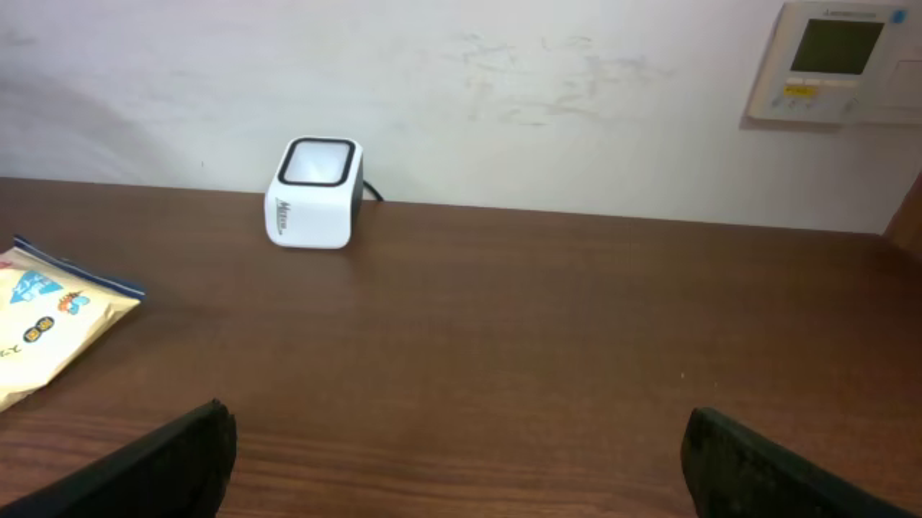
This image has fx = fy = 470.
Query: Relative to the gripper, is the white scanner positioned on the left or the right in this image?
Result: left
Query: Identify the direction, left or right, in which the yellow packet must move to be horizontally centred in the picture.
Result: right
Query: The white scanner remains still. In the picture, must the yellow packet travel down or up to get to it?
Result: up
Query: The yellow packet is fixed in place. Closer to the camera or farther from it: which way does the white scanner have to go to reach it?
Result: closer
